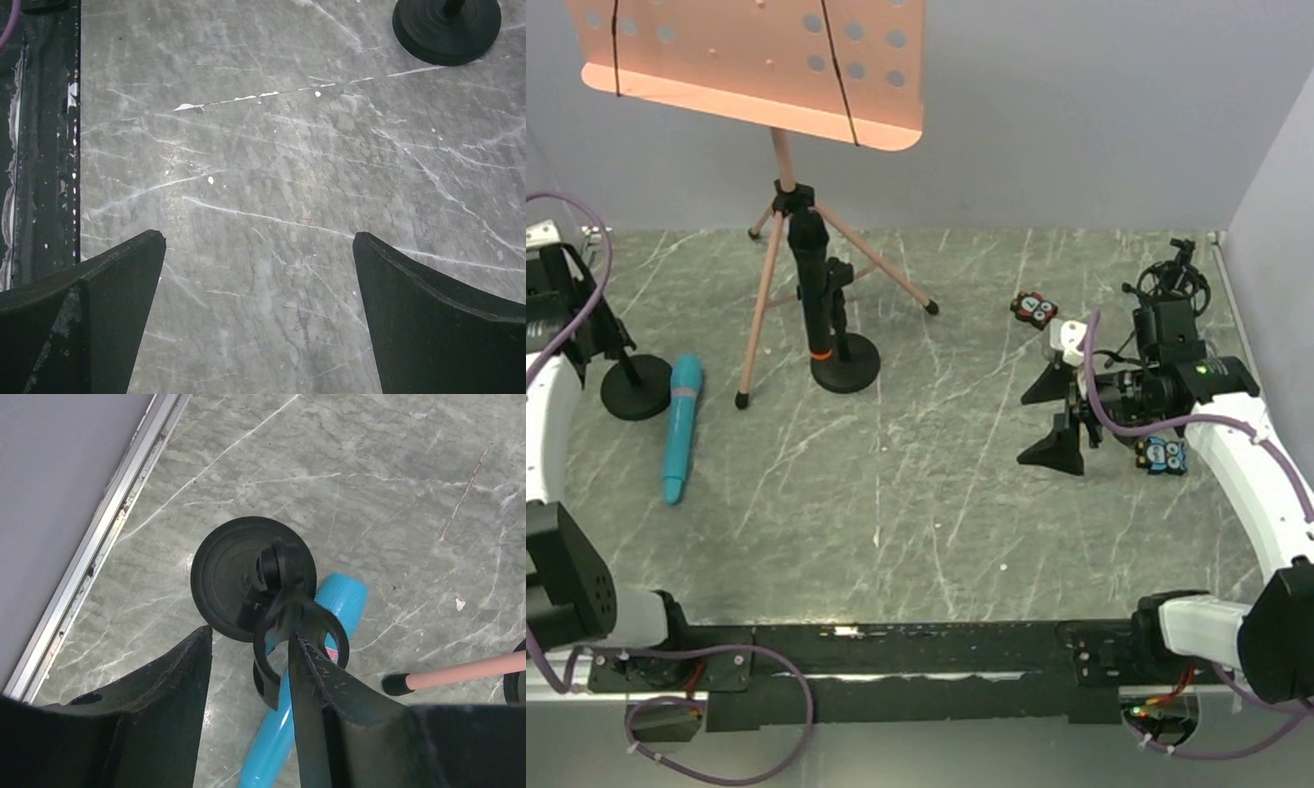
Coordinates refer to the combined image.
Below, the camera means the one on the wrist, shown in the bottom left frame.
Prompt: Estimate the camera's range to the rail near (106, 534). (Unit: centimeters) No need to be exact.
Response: Estimated at 33 cm.

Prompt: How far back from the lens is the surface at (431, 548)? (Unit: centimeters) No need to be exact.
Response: Around 35 cm.

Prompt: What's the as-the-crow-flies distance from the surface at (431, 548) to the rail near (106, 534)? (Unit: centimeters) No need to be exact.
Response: Roughly 31 cm.

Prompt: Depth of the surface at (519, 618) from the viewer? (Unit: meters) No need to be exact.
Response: Depth: 0.35 m.

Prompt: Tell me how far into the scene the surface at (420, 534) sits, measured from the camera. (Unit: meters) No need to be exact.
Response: About 0.35 m.

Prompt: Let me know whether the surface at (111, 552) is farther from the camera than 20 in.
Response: nope

